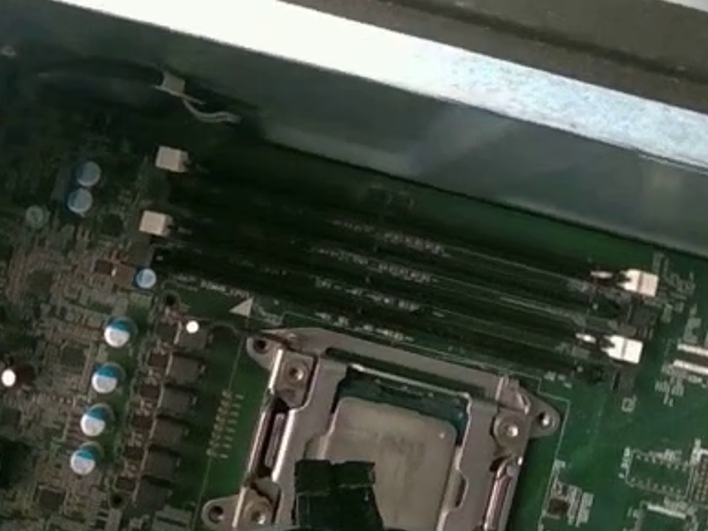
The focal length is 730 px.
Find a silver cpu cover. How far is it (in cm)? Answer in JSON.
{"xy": [447, 462], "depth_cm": 22.4}
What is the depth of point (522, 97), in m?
0.088
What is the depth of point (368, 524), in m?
0.123
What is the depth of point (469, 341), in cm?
23.2
